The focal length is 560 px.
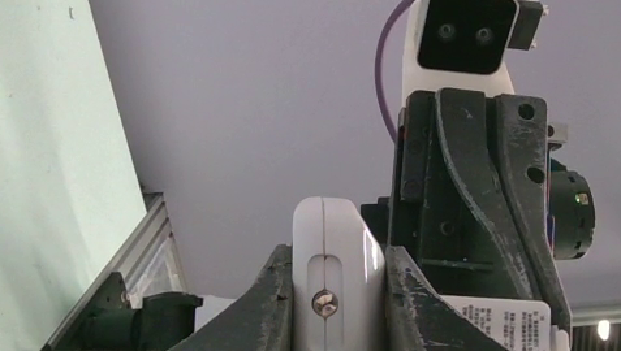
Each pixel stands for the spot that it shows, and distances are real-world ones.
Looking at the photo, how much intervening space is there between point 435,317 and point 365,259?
27 millimetres

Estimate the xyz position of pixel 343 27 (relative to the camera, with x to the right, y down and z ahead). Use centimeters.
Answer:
(4.9, -21.7, 82.4)

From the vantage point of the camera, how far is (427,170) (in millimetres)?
244

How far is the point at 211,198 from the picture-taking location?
947 mm

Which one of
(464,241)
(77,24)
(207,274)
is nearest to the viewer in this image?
(464,241)

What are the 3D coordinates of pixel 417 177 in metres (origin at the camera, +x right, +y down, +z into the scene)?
(0.048, 0.001, 0.250)

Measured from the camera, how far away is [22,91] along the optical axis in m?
0.63

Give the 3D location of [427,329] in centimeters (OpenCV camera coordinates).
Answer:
(1.8, 2.4, 8.6)

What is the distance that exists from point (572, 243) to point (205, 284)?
0.79 metres

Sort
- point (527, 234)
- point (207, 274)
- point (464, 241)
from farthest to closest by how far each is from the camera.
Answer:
point (207, 274), point (464, 241), point (527, 234)

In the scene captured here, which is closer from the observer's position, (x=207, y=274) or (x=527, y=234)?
(x=527, y=234)

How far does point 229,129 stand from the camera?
89.7 cm

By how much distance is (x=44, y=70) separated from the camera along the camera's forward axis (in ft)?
2.20

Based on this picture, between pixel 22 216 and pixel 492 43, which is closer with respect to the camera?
pixel 492 43

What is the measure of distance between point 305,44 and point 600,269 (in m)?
0.65

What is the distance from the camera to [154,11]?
2.719ft

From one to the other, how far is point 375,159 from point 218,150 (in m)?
0.25

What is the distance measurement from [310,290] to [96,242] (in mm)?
699

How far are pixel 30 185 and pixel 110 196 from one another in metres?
0.18

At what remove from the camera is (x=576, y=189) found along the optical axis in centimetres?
32.2

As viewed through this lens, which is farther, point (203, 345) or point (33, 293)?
point (33, 293)

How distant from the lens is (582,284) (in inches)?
38.44

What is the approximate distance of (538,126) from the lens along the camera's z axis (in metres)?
0.24
